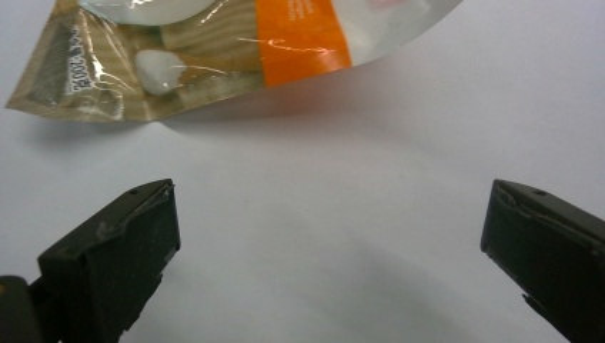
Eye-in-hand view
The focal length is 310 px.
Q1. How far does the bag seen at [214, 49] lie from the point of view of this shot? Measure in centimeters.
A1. The depth of the bag seen at [214, 49] is 14.1 cm.

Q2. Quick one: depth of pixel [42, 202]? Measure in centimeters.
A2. Along the camera's viewing axis, pixel [42, 202] is 13.3 cm out.

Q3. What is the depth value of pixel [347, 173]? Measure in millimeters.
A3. The distance from the camera to pixel [347, 173] is 153 mm.

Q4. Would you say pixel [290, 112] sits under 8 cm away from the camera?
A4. no

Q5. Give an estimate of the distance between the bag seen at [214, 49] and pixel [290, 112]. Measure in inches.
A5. Measured point to point, the bag seen at [214, 49] and pixel [290, 112] are 1.9 in apart.

